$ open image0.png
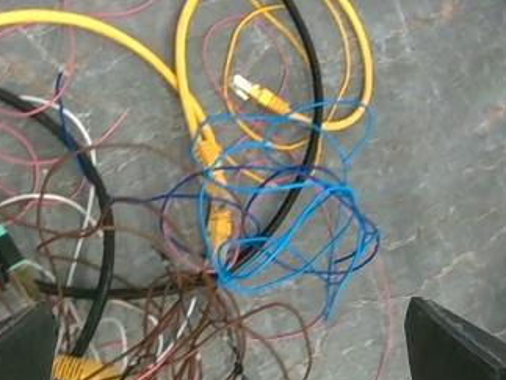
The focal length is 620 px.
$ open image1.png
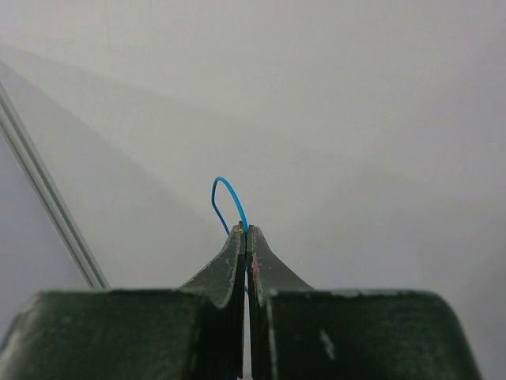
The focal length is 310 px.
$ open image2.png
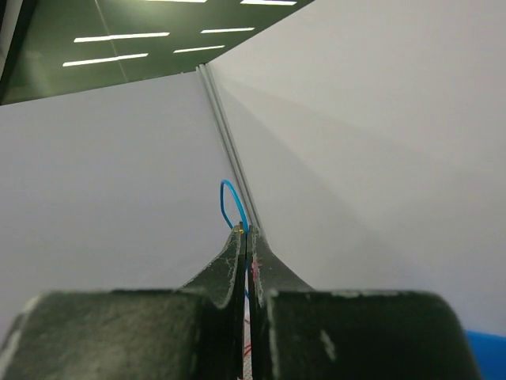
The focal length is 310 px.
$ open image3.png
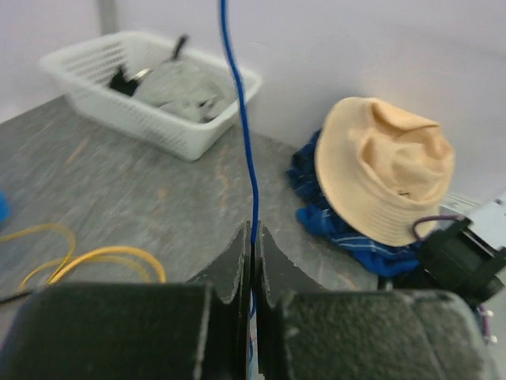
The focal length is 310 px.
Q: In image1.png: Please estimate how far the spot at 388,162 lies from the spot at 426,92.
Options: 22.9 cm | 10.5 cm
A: 10.5 cm
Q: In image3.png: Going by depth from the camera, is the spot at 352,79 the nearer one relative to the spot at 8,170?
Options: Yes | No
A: No
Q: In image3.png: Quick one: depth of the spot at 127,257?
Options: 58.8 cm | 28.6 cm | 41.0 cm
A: 41.0 cm
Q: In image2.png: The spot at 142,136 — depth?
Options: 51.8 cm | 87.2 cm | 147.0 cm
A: 87.2 cm
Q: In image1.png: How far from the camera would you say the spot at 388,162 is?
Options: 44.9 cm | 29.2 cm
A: 44.9 cm
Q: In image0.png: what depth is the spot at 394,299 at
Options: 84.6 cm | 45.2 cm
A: 45.2 cm
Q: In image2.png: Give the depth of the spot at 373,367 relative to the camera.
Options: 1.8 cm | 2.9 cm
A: 2.9 cm
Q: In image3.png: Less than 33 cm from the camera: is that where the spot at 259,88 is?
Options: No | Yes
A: No
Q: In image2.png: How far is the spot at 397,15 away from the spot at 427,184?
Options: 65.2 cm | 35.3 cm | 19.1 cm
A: 35.3 cm
